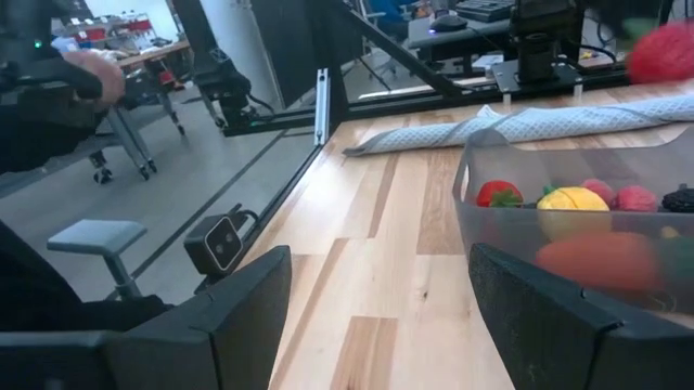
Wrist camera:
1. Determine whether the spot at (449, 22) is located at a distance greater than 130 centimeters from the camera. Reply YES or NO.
NO.
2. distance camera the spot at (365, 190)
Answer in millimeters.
447 millimeters.
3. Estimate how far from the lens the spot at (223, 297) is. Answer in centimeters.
7.0 centimeters.
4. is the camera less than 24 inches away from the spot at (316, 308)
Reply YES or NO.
YES.
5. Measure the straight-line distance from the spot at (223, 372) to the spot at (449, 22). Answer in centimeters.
108.8 centimeters.
